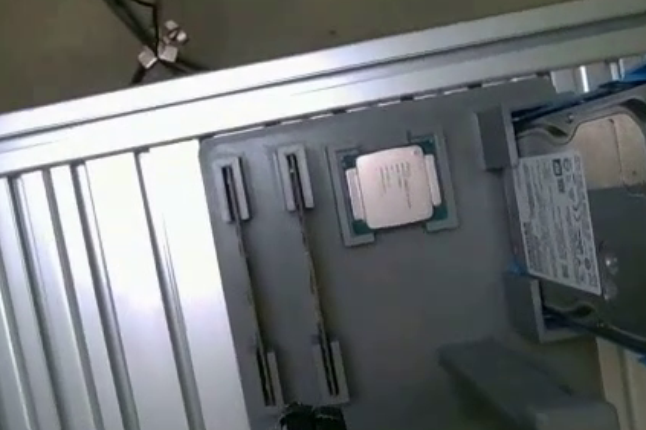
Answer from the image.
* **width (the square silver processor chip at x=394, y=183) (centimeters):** 5
